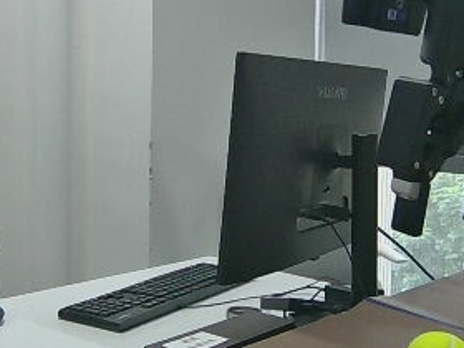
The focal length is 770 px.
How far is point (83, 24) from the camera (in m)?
2.557
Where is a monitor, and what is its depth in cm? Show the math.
Location: (304, 126)
Edges: (297, 264), (316, 62)
Apparent size = √((316 − 297)² + (264 − 62)²) = 203 px
Physical size ≈ 31.2 cm
Depth = focal length × physical size ÷ apparent size = 770 × 31.2 ÷ 203 = 118.3 cm
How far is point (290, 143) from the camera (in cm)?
113.2
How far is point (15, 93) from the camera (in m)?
2.620
